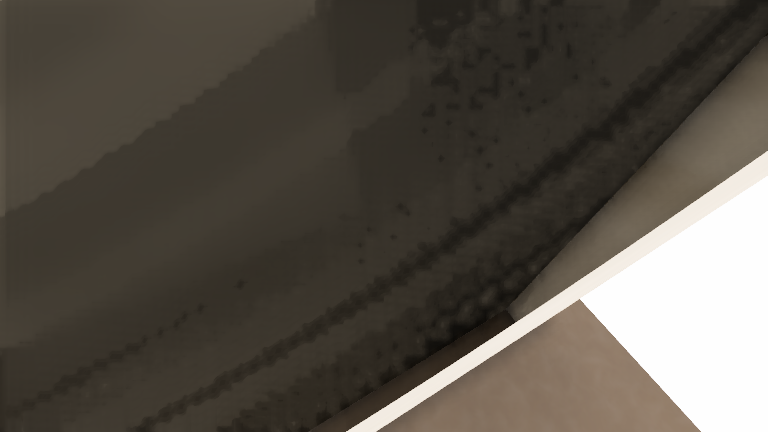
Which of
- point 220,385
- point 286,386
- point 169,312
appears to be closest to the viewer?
point 169,312

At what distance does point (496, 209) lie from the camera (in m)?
0.238

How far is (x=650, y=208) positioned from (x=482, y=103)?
0.382 m

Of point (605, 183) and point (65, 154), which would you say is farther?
point (605, 183)

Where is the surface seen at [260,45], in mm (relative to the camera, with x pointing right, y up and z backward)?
(-30, 41, -74)

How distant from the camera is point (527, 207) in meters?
0.273

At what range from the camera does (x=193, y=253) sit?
0.116 m

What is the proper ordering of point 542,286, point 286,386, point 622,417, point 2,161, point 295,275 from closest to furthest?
point 2,161
point 295,275
point 286,386
point 542,286
point 622,417

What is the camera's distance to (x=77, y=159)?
0.241 feet

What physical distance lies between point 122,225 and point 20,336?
0.060 m

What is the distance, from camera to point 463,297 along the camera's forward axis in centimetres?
44.3

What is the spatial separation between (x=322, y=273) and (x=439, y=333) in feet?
1.598

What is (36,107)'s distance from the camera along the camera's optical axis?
2.48 inches

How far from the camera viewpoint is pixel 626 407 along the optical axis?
29.55 inches

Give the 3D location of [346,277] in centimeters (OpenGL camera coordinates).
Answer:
(-2.4, -3.9, -19.8)

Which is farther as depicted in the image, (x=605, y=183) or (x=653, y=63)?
(x=605, y=183)

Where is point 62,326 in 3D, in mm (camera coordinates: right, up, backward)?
(-115, -40, -111)

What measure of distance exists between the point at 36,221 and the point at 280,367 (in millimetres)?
232

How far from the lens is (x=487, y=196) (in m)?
0.211

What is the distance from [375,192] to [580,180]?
0.787 ft

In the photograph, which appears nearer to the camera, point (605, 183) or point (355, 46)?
point (355, 46)

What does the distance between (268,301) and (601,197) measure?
1.348ft

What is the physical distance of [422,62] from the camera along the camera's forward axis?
0.332 feet
